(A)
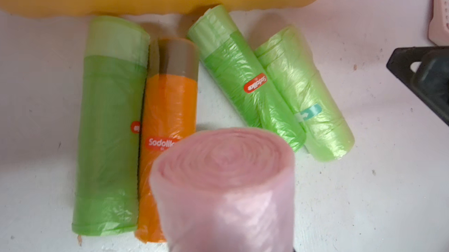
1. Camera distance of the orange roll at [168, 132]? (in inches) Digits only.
6.9
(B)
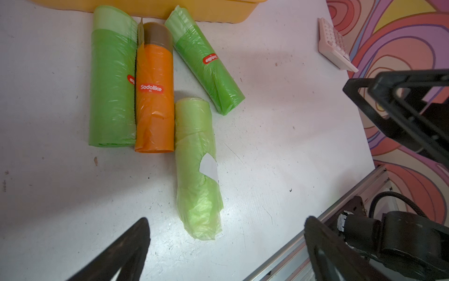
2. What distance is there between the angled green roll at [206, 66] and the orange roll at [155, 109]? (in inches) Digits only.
3.7
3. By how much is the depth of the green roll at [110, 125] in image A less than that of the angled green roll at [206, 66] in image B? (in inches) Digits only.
2.2
